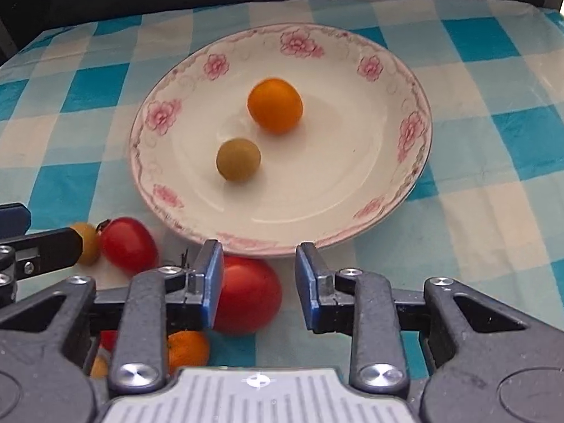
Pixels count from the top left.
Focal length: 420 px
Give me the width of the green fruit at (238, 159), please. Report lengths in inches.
Approximately 1.0 inches
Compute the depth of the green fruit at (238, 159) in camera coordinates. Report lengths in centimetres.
Approximately 24.0 centimetres
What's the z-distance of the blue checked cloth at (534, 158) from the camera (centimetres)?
Approximately 22.7 centimetres
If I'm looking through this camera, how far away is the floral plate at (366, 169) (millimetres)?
Approximately 241 millimetres
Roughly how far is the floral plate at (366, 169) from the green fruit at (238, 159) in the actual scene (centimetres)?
Approximately 7.6 centimetres
